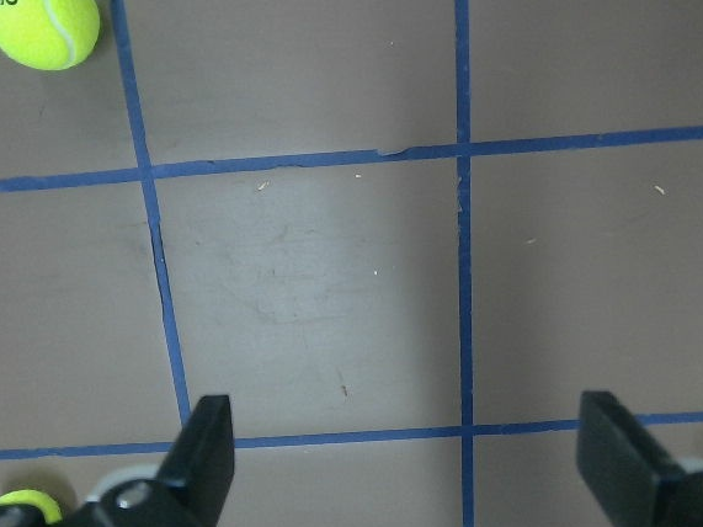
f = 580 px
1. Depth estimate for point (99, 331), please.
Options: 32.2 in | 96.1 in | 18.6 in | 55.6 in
18.6 in
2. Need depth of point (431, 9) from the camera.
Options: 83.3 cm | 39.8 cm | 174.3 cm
39.8 cm
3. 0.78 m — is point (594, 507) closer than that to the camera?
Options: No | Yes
Yes
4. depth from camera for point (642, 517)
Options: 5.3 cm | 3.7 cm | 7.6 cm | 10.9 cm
10.9 cm
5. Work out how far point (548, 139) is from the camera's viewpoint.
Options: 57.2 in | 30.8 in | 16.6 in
16.6 in
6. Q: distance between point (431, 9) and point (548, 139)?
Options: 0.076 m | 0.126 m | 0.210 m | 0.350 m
0.126 m
